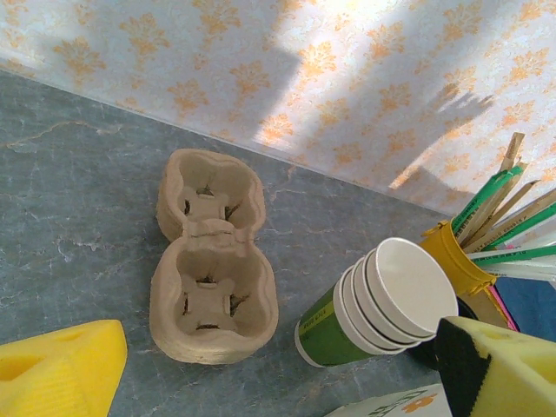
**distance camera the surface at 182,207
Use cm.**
Approx. 35.4 centimetres

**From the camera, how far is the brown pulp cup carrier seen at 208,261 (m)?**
Approx. 0.322 metres

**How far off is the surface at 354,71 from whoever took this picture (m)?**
Approx. 0.484 metres

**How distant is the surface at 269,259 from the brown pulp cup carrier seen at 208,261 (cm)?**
Approx. 12.9 centimetres

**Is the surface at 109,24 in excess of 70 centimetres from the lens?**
No

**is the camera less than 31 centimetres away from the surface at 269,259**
No

